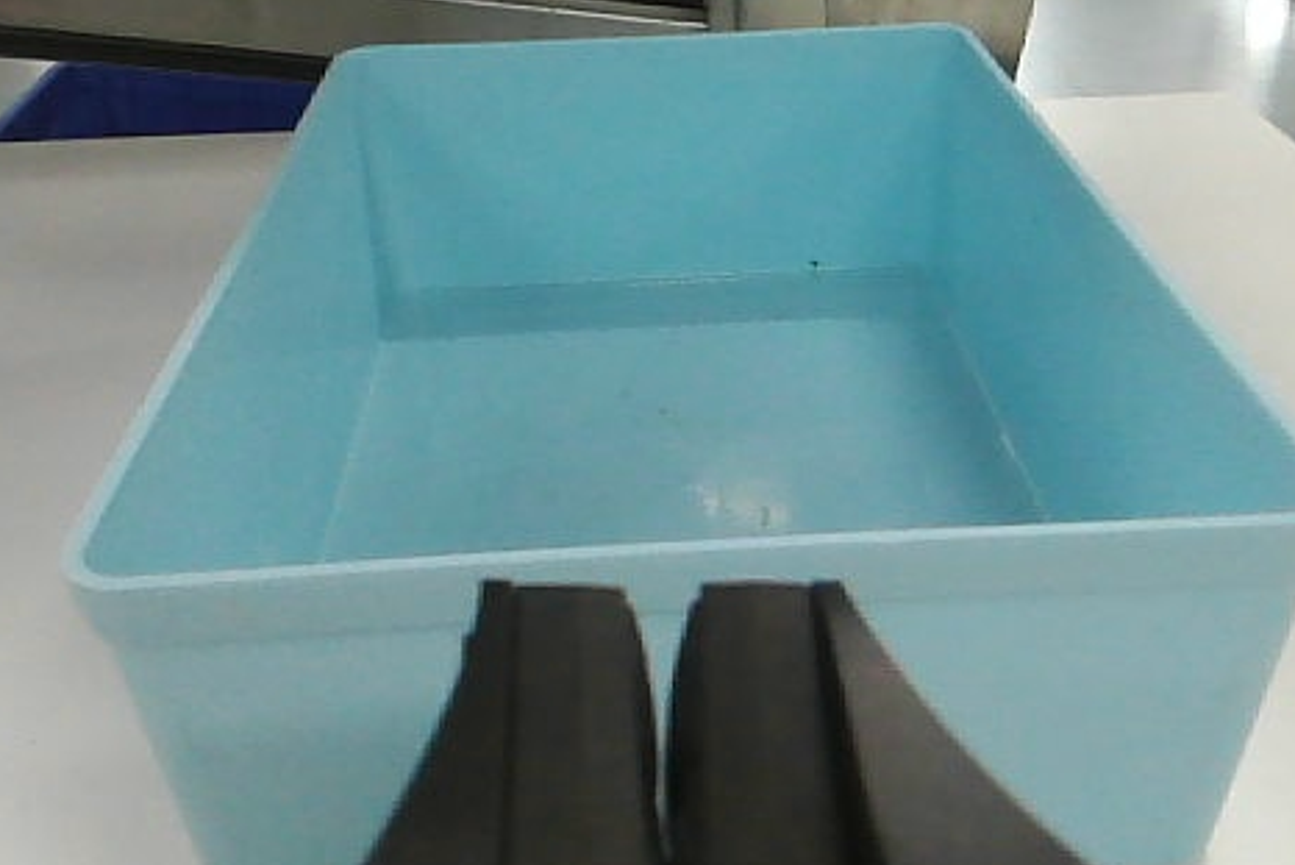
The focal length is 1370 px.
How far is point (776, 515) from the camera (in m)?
0.432
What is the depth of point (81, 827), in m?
0.338
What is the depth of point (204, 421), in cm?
33.4
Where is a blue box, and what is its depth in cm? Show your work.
Pixel: (1043, 685)
Edge pixels: (93, 507), (1282, 420)
Apparent span = √((1282 - 93)² + (507 - 420)²) = 1192 px
True span ≈ 24.5 cm
Distance from the camera = focal length · true span / apparent span = 1370 · 24.5 / 1192 = 28.2 cm
